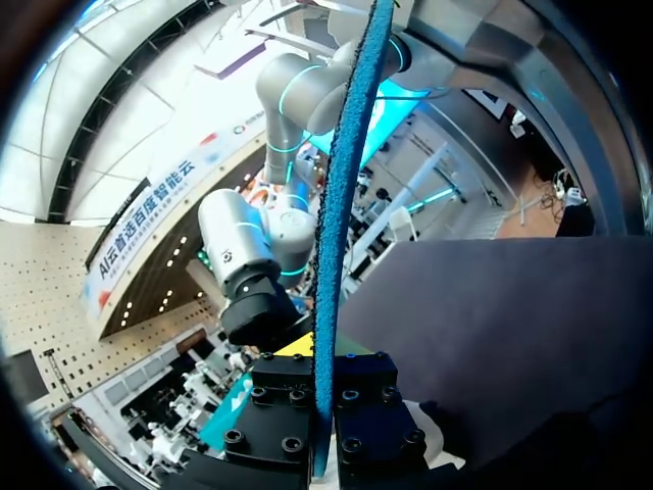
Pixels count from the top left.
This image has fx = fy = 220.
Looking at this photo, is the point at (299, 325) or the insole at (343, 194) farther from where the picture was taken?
the point at (299, 325)
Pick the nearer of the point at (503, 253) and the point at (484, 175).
the point at (503, 253)
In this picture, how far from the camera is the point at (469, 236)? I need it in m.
1.82 m
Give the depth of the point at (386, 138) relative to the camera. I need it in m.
1.29 m
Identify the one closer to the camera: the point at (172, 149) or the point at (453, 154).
the point at (453, 154)
